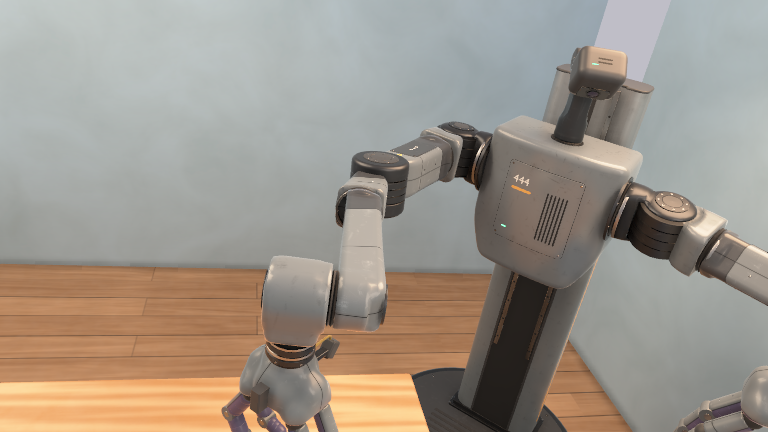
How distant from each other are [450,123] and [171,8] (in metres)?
1.333

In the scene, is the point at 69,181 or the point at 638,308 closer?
the point at 638,308

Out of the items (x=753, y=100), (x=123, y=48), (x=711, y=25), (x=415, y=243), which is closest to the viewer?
(x=753, y=100)

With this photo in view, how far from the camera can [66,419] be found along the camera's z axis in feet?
3.089

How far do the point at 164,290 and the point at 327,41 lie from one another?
1.239 metres

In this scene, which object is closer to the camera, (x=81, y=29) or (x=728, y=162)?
(x=728, y=162)

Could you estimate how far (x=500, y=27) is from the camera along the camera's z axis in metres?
2.394

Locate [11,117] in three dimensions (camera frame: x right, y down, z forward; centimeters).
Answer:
(-140.1, -37.0, 220.0)

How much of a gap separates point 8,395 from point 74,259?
1.718 m

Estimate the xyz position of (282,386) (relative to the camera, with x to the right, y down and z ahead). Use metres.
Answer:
(-0.119, 0.199, 0.683)

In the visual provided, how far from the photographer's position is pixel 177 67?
222.8 cm

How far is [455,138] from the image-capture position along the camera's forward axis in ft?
4.125

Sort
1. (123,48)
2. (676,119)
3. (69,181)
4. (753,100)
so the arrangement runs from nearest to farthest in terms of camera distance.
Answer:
(753,100)
(676,119)
(123,48)
(69,181)

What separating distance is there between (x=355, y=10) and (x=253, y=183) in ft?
2.738

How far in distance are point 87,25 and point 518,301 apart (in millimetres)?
1775

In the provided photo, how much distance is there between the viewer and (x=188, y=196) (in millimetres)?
2486

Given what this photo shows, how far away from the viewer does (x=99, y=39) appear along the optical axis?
213.0 cm

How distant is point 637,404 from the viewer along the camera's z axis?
214.4 centimetres

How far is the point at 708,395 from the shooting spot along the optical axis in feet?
5.994

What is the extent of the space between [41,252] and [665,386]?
98.48 inches

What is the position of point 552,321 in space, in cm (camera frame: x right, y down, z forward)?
(43.4, 27.2, 150.7)

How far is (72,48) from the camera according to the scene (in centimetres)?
212.7

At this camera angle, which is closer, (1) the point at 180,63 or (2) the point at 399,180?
(2) the point at 399,180
